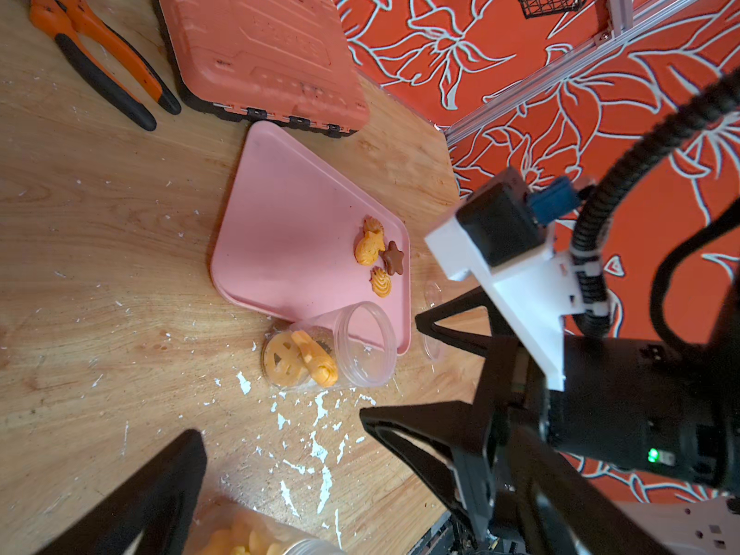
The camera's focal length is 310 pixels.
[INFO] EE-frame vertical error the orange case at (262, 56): 0.129m up
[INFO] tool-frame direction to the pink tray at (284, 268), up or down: down
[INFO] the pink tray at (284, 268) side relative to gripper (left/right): left
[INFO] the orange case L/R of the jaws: left
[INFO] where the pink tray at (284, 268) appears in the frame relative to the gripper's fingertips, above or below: above
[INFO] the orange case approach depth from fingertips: 0.343m
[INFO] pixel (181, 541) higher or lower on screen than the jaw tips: lower
